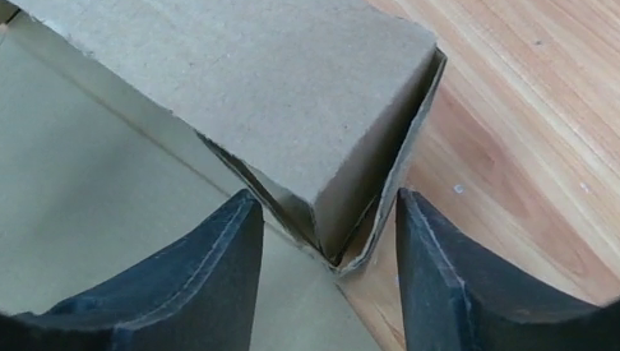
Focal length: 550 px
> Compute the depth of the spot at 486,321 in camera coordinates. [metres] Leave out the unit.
0.063
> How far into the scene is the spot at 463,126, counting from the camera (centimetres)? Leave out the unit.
20.5
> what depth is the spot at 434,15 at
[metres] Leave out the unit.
0.212
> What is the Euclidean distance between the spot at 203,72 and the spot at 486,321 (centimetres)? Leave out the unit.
7.3
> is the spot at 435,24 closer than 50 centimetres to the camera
yes
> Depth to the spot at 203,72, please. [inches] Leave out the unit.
4.3
